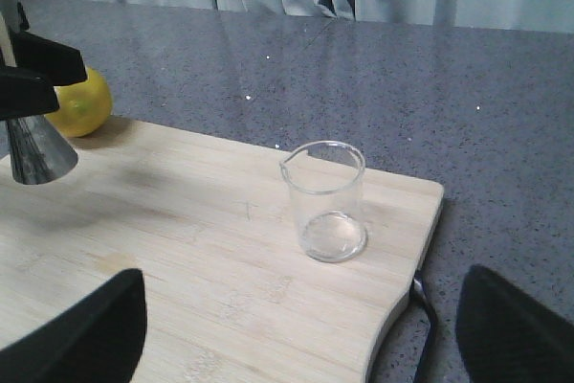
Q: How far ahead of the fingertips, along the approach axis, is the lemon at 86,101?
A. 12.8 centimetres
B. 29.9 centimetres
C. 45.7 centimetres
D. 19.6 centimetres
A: B. 29.9 centimetres
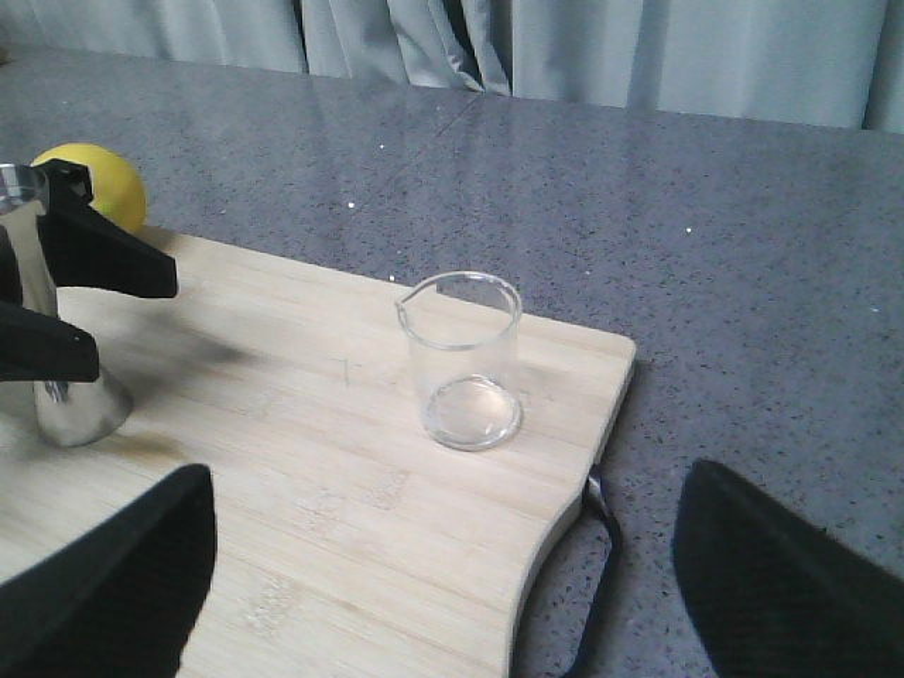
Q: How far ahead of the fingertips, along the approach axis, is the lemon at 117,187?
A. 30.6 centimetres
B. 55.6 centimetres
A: A. 30.6 centimetres
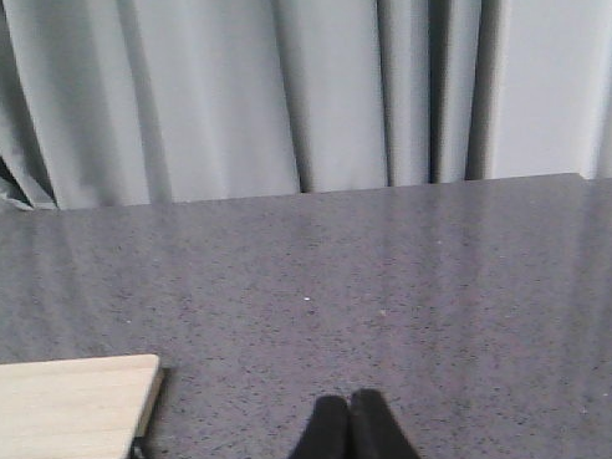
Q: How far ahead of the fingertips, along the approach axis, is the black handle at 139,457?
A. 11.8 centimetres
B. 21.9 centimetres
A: B. 21.9 centimetres
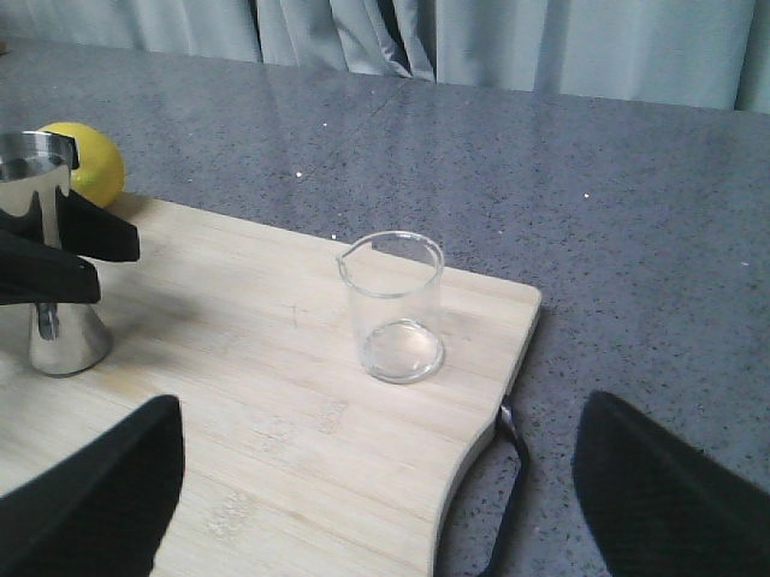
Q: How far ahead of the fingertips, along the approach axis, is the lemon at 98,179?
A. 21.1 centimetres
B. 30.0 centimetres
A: B. 30.0 centimetres
